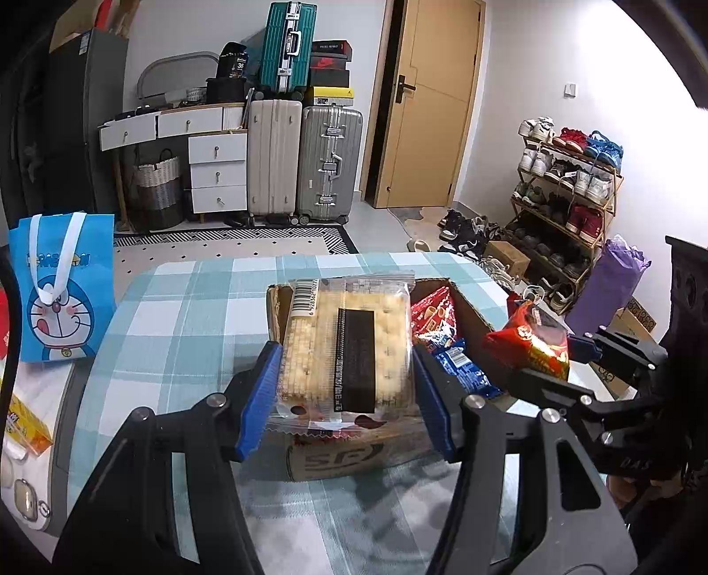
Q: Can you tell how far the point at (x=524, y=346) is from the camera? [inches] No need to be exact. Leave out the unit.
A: 6
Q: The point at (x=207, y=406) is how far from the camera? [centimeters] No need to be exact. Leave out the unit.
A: 8
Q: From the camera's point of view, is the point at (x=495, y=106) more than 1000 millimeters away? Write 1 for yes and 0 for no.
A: 1
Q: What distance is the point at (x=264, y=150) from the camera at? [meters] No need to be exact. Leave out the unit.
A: 1.55
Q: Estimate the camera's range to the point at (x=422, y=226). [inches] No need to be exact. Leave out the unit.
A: 85
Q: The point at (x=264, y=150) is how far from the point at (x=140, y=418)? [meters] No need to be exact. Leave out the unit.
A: 1.78
